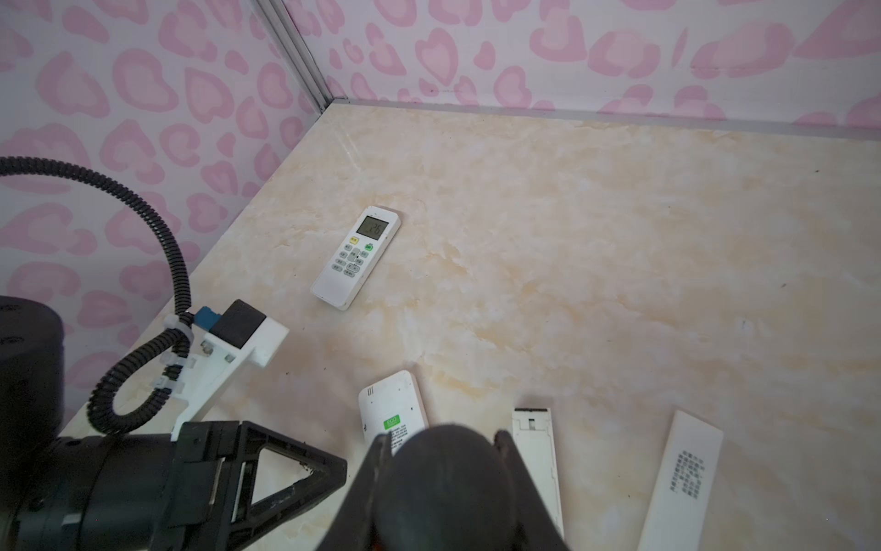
Please state where the display is relative to the camera as three numbers (x, y, z) in cm, using axes x forward, y right, z down.
=> 39.0, -8.3, -5.7
Where in 3D space is the wide white remote control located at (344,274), relative to the camera? Use the camera axes x forward, y right, z down and give the answer in cm.
=> 36.6, -11.1, -0.2
